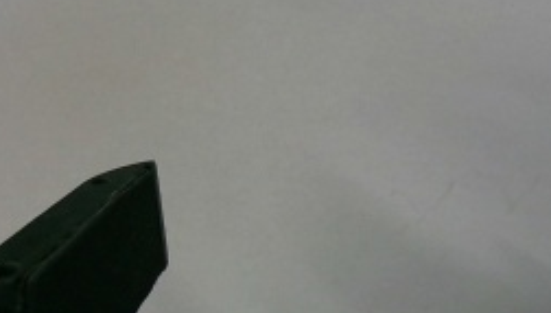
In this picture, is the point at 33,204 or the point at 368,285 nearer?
the point at 368,285

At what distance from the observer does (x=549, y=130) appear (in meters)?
0.138

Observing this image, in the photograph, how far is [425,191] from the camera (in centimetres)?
14.1

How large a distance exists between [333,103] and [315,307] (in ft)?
0.245

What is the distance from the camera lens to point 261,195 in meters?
0.160

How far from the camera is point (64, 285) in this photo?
68 millimetres

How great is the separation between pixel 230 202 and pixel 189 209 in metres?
0.015

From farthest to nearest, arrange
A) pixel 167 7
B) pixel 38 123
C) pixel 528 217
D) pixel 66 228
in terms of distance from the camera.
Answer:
1. pixel 167 7
2. pixel 38 123
3. pixel 528 217
4. pixel 66 228

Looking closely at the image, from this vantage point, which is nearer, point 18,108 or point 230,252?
point 230,252

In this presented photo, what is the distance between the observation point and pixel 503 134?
14.2 centimetres

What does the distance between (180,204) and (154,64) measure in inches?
3.17

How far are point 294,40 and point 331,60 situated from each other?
0.023 m

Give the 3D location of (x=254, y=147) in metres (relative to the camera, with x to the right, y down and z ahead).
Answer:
(-0.007, -0.003, 0.173)

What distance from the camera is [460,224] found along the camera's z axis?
5.15 inches

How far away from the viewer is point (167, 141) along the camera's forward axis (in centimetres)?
19.0

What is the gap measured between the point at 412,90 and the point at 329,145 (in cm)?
3.6

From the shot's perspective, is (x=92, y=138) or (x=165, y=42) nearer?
(x=92, y=138)

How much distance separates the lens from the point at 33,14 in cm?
28.4

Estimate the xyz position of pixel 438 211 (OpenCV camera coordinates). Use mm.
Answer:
(48, 16, 135)

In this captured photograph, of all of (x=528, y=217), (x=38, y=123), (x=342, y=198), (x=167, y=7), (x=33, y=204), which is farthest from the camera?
(x=167, y=7)

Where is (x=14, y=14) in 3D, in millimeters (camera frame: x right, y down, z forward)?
(-146, -81, 291)

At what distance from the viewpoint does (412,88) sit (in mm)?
166

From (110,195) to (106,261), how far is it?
1.0 centimetres
